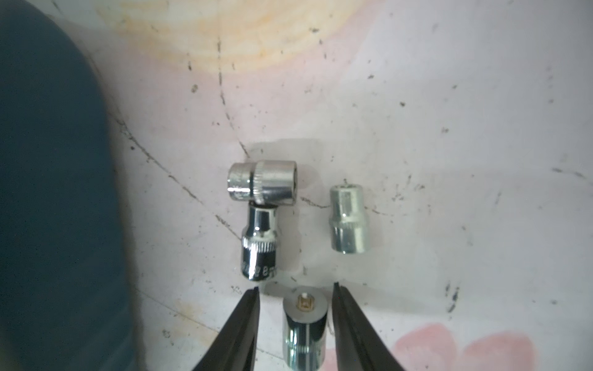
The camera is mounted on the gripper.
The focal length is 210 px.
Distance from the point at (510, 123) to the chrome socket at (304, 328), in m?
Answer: Roughly 0.109 m.
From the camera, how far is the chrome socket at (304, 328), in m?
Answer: It's 0.084 m away.
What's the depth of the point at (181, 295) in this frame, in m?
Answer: I'd say 0.109 m.
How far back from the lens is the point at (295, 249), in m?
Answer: 0.098 m or so.
